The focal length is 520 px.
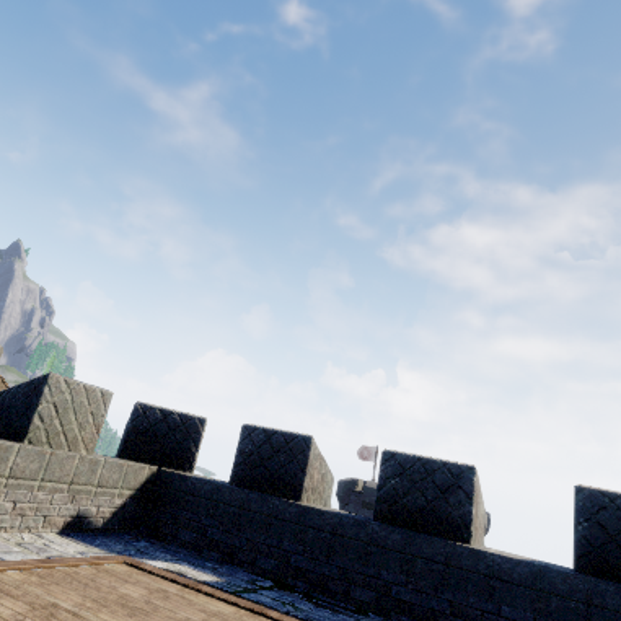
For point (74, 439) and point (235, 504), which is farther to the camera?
point (235, 504)

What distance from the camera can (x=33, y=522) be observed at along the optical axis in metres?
7.24

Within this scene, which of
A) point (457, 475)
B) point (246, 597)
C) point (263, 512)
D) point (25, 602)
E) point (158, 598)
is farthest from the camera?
point (263, 512)

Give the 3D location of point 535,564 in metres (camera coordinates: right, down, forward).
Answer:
(2.68, 3.01, 6.79)

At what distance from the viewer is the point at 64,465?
759cm

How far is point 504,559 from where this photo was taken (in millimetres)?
6931

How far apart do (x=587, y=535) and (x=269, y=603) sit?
12.9 ft

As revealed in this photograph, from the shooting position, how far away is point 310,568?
7822mm

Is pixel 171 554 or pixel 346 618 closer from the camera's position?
pixel 346 618

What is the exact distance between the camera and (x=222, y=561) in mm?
8358

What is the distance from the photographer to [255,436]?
359 inches

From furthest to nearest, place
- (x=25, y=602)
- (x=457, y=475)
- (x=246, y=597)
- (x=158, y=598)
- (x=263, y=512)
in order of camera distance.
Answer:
1. (x=263, y=512)
2. (x=457, y=475)
3. (x=246, y=597)
4. (x=158, y=598)
5. (x=25, y=602)

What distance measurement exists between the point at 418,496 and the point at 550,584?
1822mm

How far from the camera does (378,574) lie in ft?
24.4

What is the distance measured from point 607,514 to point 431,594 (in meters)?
2.39

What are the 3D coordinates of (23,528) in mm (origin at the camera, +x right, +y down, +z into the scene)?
(-3769, 2824, 7119)

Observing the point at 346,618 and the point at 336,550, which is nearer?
the point at 346,618

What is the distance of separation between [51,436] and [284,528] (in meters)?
3.64

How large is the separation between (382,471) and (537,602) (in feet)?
7.80

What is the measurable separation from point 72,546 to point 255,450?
9.84ft

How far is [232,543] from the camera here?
839cm

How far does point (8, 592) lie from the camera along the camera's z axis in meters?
4.78

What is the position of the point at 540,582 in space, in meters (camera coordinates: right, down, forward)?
(2.69, 3.17, 6.72)
